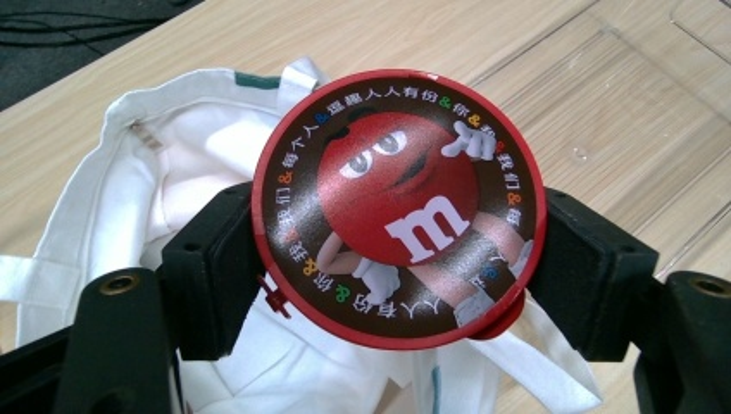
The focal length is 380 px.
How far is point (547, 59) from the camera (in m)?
0.35
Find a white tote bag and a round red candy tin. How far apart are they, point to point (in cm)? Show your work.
White tote bag: pixel (187, 131), depth ≈ 29.0 cm
Round red candy tin: pixel (399, 202), depth ≈ 8.7 cm
Difference across the image ≈ 15.7 cm
Depth difference = 29.0 - 8.7 = 20.3 cm
Total distance = √(difference across the image² + depth difference²) = √(15.7² + 20.3²) = 25.7 cm
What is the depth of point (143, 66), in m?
0.36
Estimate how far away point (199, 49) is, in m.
0.36
